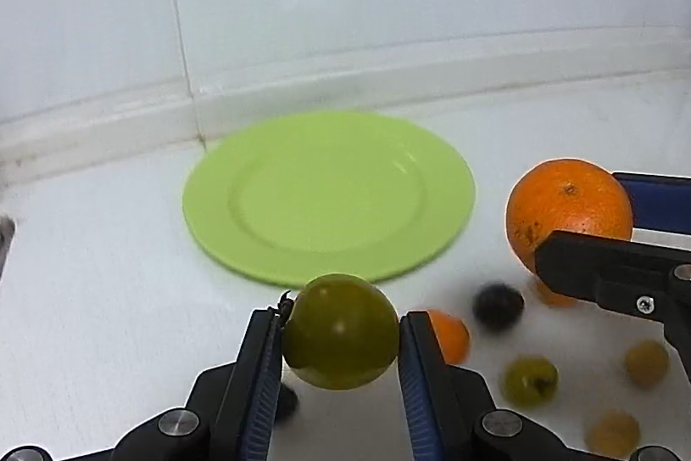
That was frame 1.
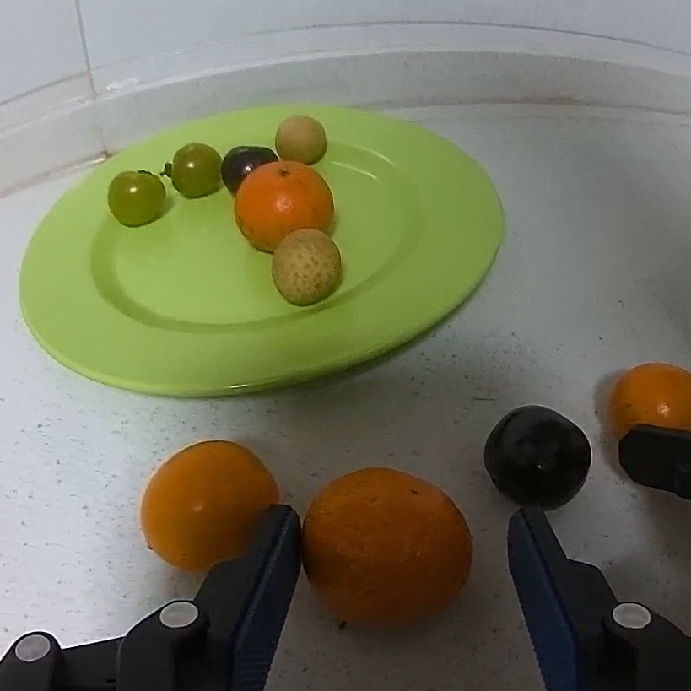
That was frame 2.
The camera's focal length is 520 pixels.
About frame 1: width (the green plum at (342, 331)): 2.5 centimeters
